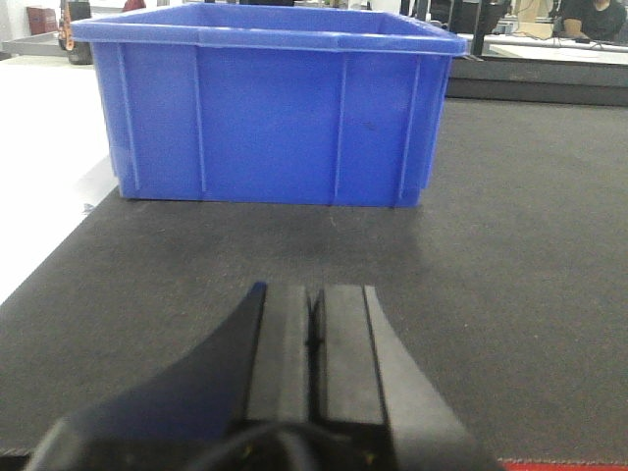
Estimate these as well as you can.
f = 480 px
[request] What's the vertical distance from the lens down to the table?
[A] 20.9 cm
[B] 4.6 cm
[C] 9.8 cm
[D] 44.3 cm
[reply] A
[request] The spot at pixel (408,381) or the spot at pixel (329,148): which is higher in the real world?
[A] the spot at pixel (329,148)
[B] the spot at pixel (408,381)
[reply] B
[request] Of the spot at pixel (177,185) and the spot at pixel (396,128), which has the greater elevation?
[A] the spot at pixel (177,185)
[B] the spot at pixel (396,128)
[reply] B
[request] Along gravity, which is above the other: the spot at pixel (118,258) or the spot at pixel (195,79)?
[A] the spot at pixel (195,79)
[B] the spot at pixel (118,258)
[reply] A
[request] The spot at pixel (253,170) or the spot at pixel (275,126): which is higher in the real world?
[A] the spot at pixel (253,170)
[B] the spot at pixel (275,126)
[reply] B
